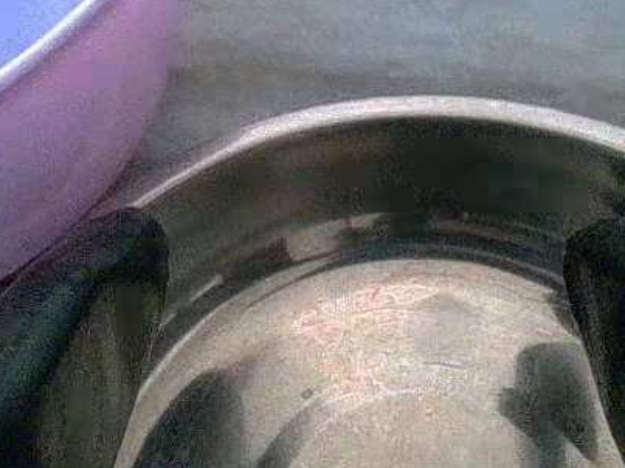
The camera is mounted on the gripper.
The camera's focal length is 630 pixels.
Q1. Find the depth of the spot at [137, 295]. Reply in plain English.
A1. The estimated depth of the spot at [137, 295] from the camera is 0.085 m.

Q2. Looking at this photo, is the spot at [376, 290] or the spot at [385, 87] farther from where the picture was taken? Reply in plain English.
A2. Seen from the camera, of the spot at [376, 290] and the spot at [385, 87] the further one is the spot at [385, 87].

Q3. Measure the spot at [462, 234] to the spot at [376, 290], straight line. Reply in plain English.
A3. The 3D distance between the spot at [462, 234] and the spot at [376, 290] comes to 0.019 m.

